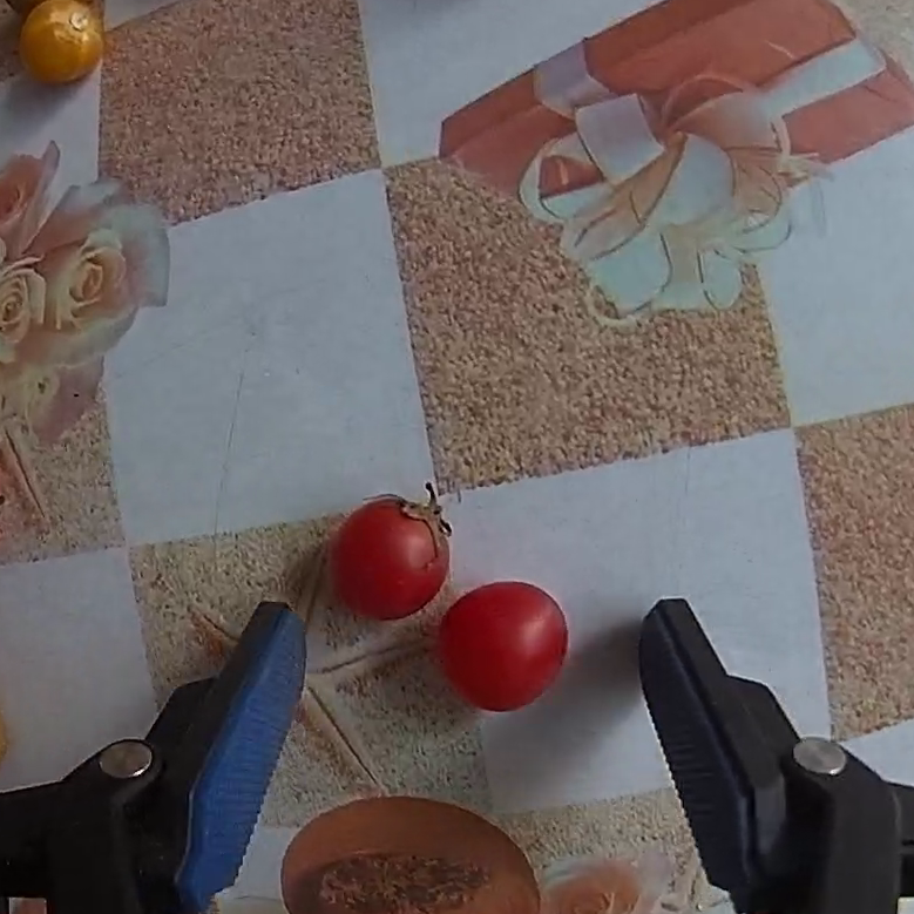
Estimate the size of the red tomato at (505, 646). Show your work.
Actual size ≈ 2.1 cm
Edges: (438, 646), (566, 646)
Size in pixels = 566 - 438 = 128 px
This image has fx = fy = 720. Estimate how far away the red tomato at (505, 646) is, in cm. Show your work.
Depth = focal length · actual size / size in pixels = 720 · 2.1 / 128 = 11.8 cm
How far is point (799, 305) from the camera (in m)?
0.124
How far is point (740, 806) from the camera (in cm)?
6.7
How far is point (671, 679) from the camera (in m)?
0.098
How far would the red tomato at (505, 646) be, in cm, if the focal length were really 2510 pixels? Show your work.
Depth = focal length · actual size / size in pixels = 2510 · 2.1 / 128 = 41.2 cm
